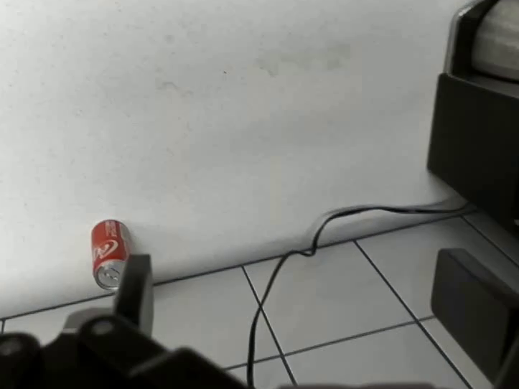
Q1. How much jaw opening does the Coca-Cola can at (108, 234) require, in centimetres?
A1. 5.0 centimetres.

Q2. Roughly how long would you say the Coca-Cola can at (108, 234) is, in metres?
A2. 0.105 metres.

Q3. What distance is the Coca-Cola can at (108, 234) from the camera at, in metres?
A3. 0.771 metres.

